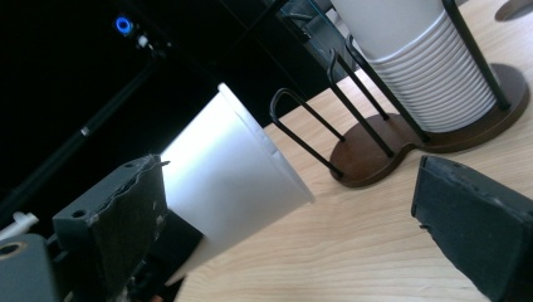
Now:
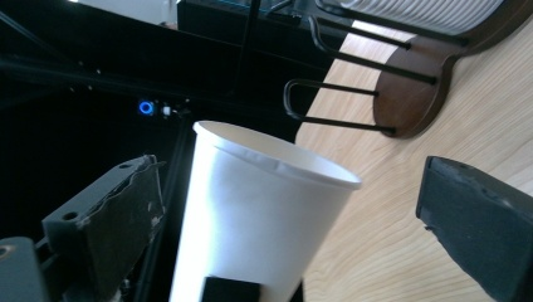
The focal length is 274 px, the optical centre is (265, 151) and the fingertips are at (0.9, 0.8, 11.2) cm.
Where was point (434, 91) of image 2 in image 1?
[387, 162]
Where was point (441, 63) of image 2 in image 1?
[403, 145]
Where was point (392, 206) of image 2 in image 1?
[307, 234]
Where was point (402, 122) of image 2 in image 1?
[351, 173]
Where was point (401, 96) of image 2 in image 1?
[361, 152]
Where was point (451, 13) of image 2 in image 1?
[432, 113]
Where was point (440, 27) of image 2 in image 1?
[417, 118]
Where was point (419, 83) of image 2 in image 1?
[379, 150]
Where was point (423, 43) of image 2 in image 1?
[398, 122]
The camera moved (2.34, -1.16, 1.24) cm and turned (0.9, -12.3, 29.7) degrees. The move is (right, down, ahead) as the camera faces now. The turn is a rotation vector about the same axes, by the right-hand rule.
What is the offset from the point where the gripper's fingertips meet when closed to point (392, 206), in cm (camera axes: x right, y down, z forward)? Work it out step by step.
Match in image 1: (307, 234)
Lens distortion: small, but the parallax is too slight for a reliable depth
Depth ≈ 29.7 cm
Right of the camera ≈ 13.9 cm
Down from the camera ≈ 6.1 cm
Offset = (right, down, depth) - fingertips = (13.9, 6.1, 29.7) - (0.9, 0.8, 11.2) = (13.0, 5.3, 18.5) cm
If I closed now, would that point be between the fingertips? no
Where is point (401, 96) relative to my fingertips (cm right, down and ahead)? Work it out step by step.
Match in image 1: (361, 152)
Lens distortion: small, but the parallax is too slight for a reliable depth
Depth ≈ 29.0 cm
Right of the camera ≈ 14.6 cm
Down from the camera ≈ -5.9 cm
Offset = (right, down, depth) - fingertips = (14.6, -5.9, 29.0) - (0.9, 0.8, 11.2) = (13.7, -6.7, 17.8) cm
If I closed now, would that point be between the fingertips? no
